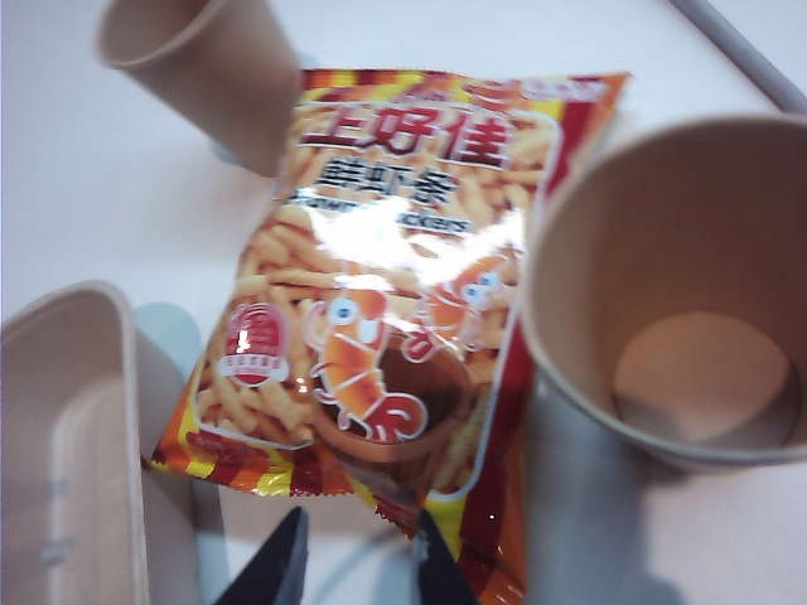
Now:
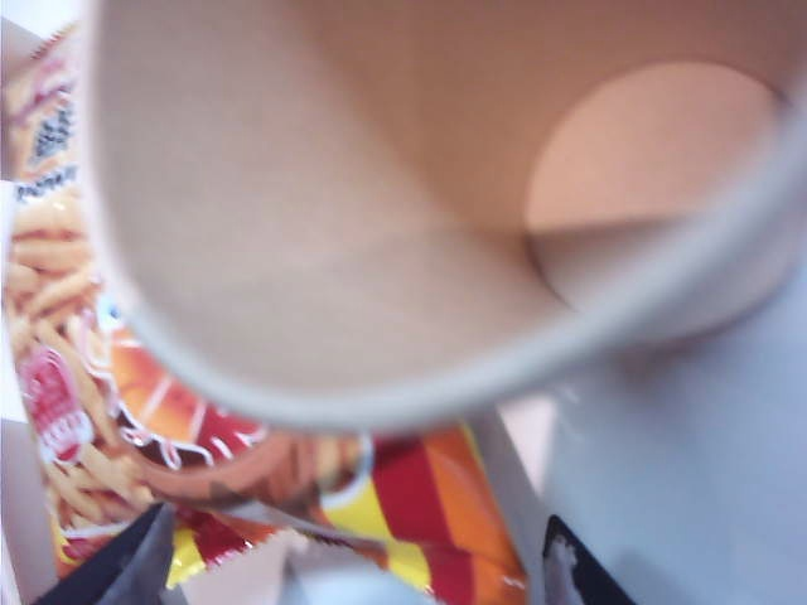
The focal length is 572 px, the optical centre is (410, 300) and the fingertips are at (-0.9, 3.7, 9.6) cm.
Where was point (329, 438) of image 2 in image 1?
[455, 459]
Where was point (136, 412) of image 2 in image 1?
[333, 383]
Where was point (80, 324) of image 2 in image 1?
[312, 306]
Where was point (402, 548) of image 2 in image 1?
[456, 542]
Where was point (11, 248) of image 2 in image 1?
[269, 225]
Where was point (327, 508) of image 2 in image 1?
[429, 499]
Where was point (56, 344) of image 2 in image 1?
[283, 308]
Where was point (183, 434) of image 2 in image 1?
[359, 411]
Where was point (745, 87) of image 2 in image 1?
[778, 361]
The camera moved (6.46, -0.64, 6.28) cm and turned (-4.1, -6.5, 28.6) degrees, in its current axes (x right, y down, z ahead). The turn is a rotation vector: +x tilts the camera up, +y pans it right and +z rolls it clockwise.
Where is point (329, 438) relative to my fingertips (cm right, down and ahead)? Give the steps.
Same point in image 1: (455, 459)
Lens distortion: small
With the camera's turn undone = (455, 459) rotated by (4.1, 6.5, -28.6) degrees = (579, 363)
Disparity in x = 579 - 329 = 250 px
Pixels from centre = 579 - 410 = 169 px
Depth = (focal length × move right - pixels from centre × move ahead) / disparity = (572 × 6.46 - 169 × 6.28) / 250 = (3695.12 - 1061.32) / 250 = 2633.8 / 250 = 10.5 cm
Right of the camera = (x - centre x) × depth / focal length = (329 - 410) × 10.5 / 572 = -1.5 cm
Down from the camera = (y - centre y) × depth / focal length = (438 - 300) × 10.5 / 572 = 2.5 cm
From the fingertips = (right, down, depth) - fingertips = (-1.5, 2.5, 10.5) - (-0.9, 3.7, 9.6) = (-0.6, -1.2, 0.9) cm
If I closed now, would that point be between the fingertips? maybe
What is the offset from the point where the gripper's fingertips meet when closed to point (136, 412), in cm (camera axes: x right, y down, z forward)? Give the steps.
Same point in image 1: (333, 383)
Lens distortion: small
With the camera's turn undone = (333, 383) rotated by (4.1, 6.5, -28.6) degrees = (435, 353)
Disparity in x = 435 - 136 = 299 px
Pixels from centre = 435 - 410 = 25 px
Depth = (focal length × move right - pixels from centre × move ahead) / disparity = (572 × 6.46 - 25 × 6.28) / 299 = (3695.12 - 157) / 299 = 3538.12 / 299 = 11.8 cm
Right of the camera = (x - centre x) × depth / focal length = (136 - 410) × 11.8 / 572 = -5.7 cm
Down from the camera = (y - centre y) × depth / focal length = (412 - 300) × 11.8 / 572 = 2.3 cm
From the fingertips = (right, down, depth) - fingertips = (-5.7, 2.3, 11.8) - (-0.9, 3.7, 9.6) = (-4.8, -1.4, 2.2) cm
If I closed now, would that point be between the fingertips? no
